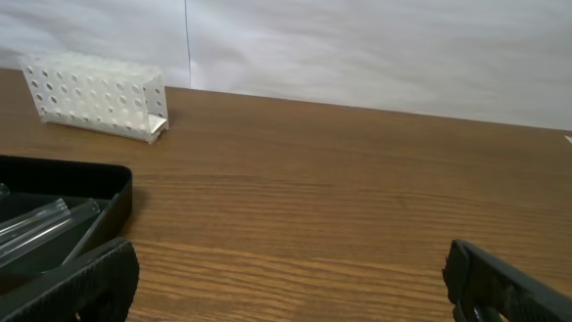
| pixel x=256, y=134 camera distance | 20.1 inches |
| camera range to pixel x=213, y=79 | 24.4 inches |
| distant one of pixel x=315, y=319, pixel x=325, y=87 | pixel x=325, y=87 |
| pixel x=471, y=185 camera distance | 17.6 inches |
